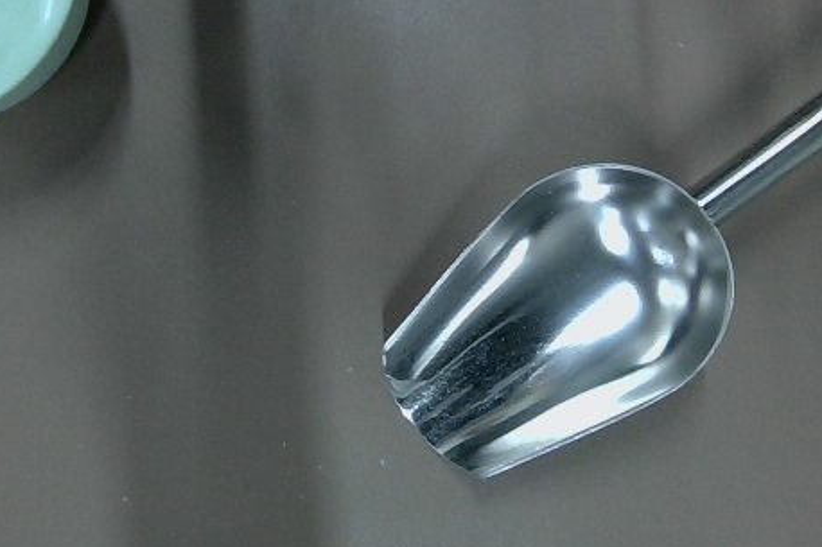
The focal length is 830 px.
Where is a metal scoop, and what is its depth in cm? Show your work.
Location: (585, 305)
Endpoints: (624, 166), (713, 350)
Span in pixels = √((713 - 624)² + (350 - 166)²) = 204 px
Physical span ≈ 7.9 cm
Distance = focal length × physical span / span in pixels = 830 × 7.9 / 204 = 32.1 cm
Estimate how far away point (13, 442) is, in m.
0.368
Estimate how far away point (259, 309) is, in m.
0.366
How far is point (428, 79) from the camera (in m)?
0.367
